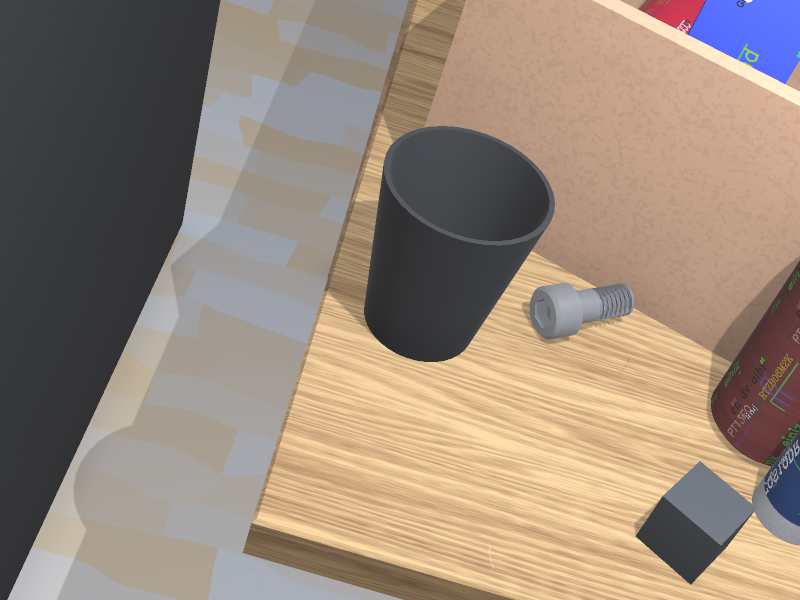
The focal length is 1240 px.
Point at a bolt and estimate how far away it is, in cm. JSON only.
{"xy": [576, 308], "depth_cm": 70.3}
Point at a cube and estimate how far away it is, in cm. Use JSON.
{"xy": [695, 522], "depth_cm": 60.3}
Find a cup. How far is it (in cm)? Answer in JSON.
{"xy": [439, 267], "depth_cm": 62.0}
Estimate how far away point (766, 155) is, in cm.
66.1
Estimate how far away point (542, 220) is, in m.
0.638
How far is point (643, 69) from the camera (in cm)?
66.8
